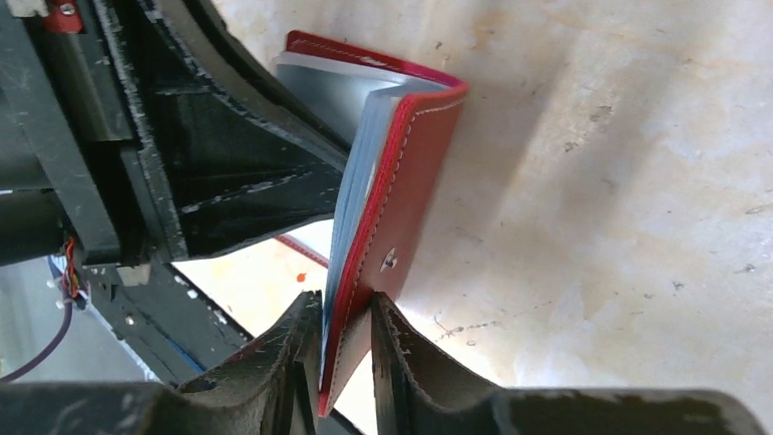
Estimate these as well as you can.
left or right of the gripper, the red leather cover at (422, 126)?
right
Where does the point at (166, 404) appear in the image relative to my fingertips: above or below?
below
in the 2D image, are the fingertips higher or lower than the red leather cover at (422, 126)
lower
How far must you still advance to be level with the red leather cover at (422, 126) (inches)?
0.9 inches
